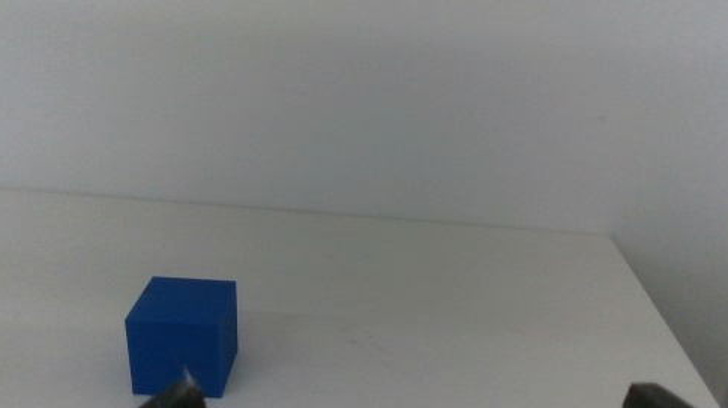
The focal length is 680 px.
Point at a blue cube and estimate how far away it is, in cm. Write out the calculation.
Location: (182, 318)
Edge pixels: (126, 334), (235, 338)
Size in pixels = √((235 - 126)² + (338 - 334)²) = 109 px
Real size ≈ 6.3 cm
Distance = focal length × real size / size in pixels = 680 × 6.3 / 109 = 39.3 cm
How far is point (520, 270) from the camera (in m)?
0.57
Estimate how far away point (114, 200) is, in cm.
65.4
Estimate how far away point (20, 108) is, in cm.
62.7
